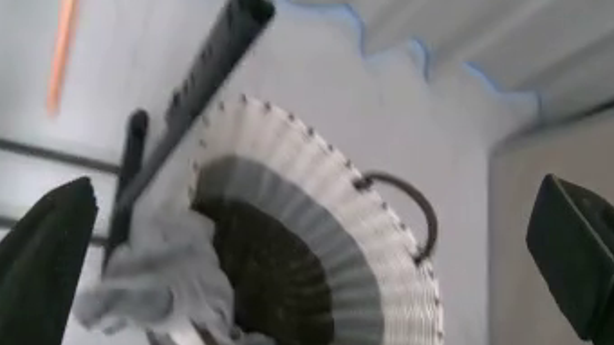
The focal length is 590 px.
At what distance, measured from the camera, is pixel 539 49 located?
1.447 meters

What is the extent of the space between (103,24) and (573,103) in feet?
3.983

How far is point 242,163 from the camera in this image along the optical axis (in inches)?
36.42

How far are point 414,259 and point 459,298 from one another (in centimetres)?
63.8

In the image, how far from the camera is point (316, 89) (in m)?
1.373

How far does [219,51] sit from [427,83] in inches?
42.08

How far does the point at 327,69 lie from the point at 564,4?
0.513 meters

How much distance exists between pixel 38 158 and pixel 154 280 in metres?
0.591

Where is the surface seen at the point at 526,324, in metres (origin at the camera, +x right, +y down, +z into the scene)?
(0.492, 0.342, 1.333)

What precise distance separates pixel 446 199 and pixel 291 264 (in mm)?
533

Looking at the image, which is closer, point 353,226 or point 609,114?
point 353,226

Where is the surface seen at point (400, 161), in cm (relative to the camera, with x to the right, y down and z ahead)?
(21.9, -2.5, 142.6)

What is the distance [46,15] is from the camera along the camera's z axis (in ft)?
3.722

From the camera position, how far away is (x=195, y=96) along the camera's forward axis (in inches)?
24.37

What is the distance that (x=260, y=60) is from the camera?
52.31 inches

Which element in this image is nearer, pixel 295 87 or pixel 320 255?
pixel 320 255

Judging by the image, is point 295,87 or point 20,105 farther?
point 295,87

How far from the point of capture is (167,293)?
0.576 meters

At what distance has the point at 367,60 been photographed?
1460 millimetres

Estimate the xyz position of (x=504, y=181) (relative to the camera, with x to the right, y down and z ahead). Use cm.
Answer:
(49.3, 2.4, 150.8)

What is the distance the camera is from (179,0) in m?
1.272
